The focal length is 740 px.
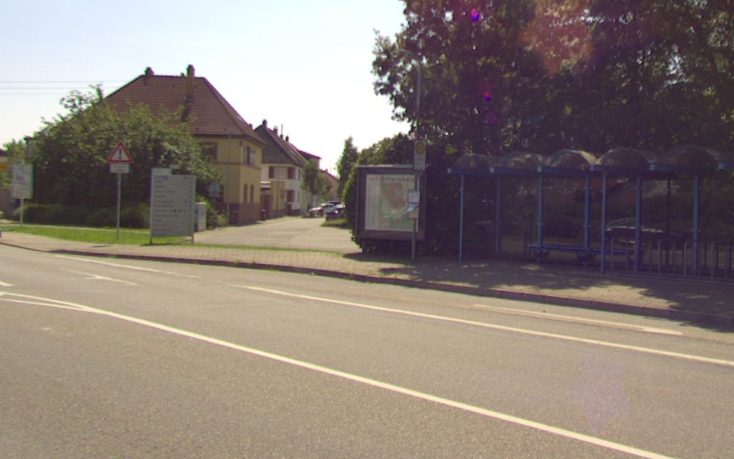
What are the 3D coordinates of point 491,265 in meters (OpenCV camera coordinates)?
(3.22, 0.92, 18.94)

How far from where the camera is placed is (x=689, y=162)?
1697 centimetres

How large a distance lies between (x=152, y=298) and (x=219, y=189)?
1650 inches

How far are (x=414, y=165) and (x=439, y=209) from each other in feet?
4.88

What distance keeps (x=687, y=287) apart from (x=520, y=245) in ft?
24.1

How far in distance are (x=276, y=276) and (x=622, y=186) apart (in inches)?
353

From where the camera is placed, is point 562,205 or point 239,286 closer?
point 239,286

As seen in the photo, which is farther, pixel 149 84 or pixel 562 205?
pixel 149 84

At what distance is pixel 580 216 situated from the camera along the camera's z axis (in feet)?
65.1

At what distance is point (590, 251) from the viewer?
57.8ft

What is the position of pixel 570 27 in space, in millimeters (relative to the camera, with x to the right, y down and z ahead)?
(5615, -5425, 19699)

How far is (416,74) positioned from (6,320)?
524 inches

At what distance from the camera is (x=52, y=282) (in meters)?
15.8

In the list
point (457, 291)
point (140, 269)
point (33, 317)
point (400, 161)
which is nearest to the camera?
point (33, 317)

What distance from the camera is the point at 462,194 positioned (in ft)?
69.3

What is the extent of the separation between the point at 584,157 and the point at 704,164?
2979mm

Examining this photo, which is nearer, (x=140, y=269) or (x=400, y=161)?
(x=140, y=269)

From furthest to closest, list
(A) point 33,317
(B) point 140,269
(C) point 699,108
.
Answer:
(B) point 140,269 → (C) point 699,108 → (A) point 33,317

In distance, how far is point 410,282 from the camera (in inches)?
622

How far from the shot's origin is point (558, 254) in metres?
19.9

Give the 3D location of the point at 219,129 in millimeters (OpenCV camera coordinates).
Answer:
(-11238, -7711, 60632)

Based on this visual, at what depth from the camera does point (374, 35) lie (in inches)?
833

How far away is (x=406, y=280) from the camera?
52.6 ft
